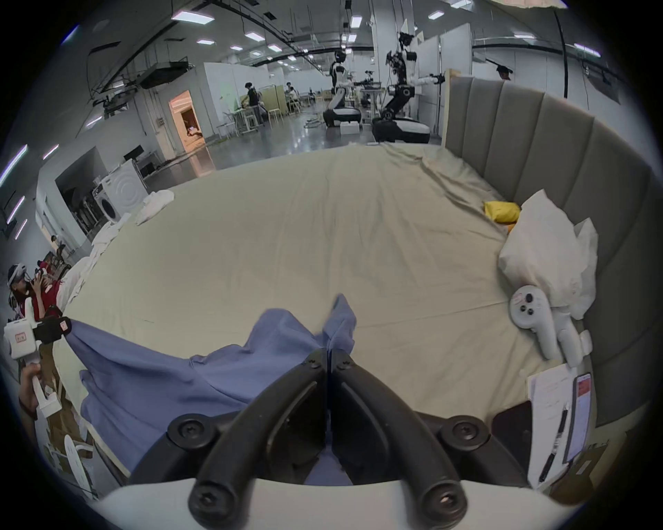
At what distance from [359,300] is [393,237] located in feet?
0.47

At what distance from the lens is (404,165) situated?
0.56 m

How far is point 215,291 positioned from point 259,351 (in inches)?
6.44

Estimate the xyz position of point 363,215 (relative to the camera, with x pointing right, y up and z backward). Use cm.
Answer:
(6.7, 10.4, -40.0)

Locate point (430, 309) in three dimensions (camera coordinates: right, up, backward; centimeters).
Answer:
(14.0, -6.2, -25.2)

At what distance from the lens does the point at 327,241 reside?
360 mm

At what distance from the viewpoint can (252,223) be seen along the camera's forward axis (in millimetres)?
433

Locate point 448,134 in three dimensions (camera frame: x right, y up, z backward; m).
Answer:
(0.501, 0.563, -0.624)

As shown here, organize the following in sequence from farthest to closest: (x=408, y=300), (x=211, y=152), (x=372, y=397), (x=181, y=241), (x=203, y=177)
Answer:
1. (x=211, y=152)
2. (x=203, y=177)
3. (x=181, y=241)
4. (x=408, y=300)
5. (x=372, y=397)

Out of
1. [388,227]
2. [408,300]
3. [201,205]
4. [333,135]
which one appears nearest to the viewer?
[408,300]

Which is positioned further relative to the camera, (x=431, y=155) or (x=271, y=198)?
(x=431, y=155)

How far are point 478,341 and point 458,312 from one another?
2.11 inches

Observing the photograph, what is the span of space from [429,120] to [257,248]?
3.73m

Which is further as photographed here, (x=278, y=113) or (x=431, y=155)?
(x=278, y=113)

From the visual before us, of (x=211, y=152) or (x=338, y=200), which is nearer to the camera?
(x=338, y=200)

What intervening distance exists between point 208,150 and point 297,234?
18.536 feet

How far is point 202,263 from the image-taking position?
364mm

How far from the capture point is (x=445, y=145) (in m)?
0.67

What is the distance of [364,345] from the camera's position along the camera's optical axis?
0.769ft

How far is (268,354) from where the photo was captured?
0.21m

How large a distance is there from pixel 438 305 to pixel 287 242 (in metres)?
0.28

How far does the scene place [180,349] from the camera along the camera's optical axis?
0.24 meters

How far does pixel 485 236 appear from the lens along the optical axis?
326 millimetres
